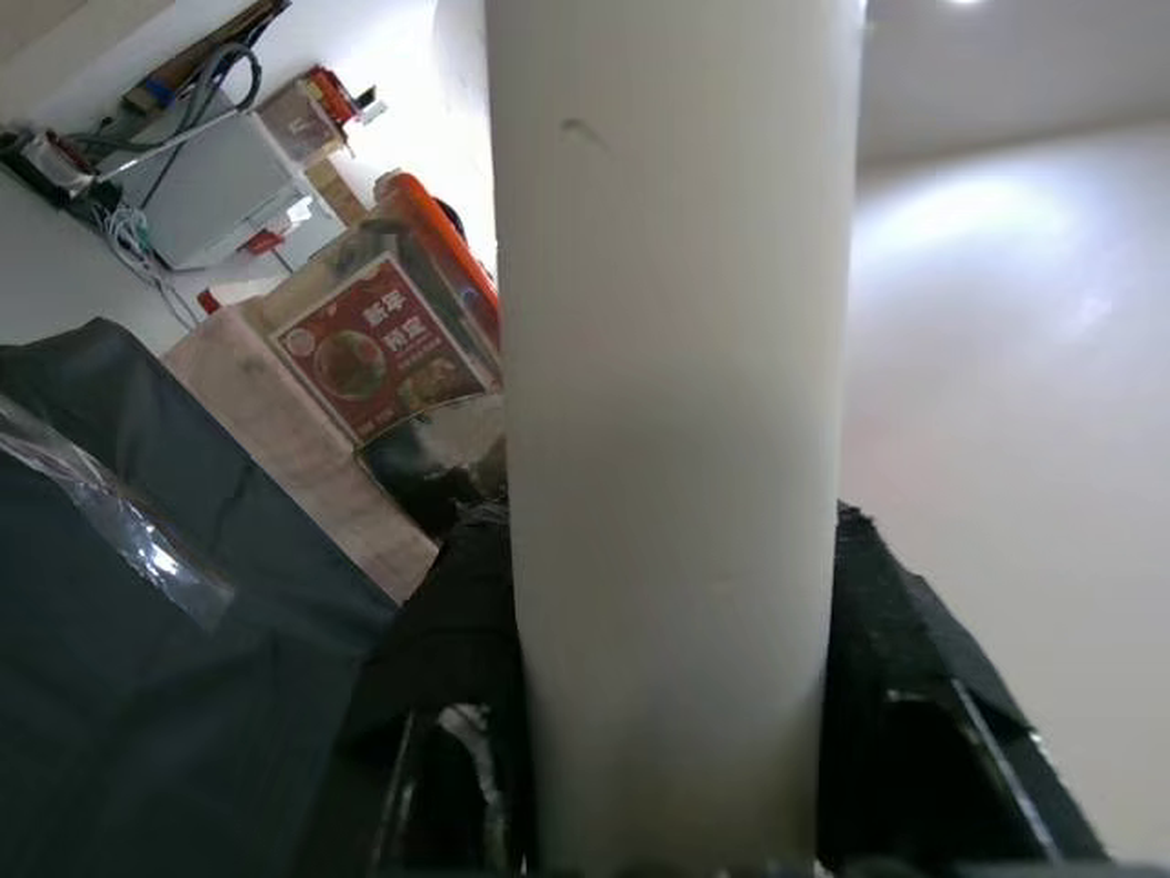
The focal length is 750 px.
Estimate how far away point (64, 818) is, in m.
0.246
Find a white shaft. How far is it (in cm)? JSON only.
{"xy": [671, 136], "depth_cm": 5.5}
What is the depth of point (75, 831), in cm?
24.6
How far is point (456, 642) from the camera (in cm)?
6.4
